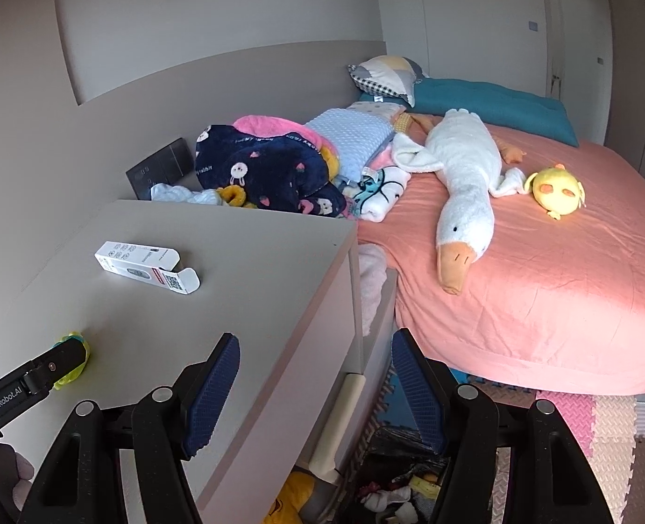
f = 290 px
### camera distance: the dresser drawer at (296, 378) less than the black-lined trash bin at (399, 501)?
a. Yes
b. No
a

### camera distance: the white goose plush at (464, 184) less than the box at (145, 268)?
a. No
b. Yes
a

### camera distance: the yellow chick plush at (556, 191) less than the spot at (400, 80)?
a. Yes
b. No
a

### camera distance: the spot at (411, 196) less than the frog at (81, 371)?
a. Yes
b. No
b

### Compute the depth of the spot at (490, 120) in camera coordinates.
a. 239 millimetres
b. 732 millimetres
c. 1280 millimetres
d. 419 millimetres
c

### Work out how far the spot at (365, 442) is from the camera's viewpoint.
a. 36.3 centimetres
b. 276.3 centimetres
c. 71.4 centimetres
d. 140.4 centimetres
c

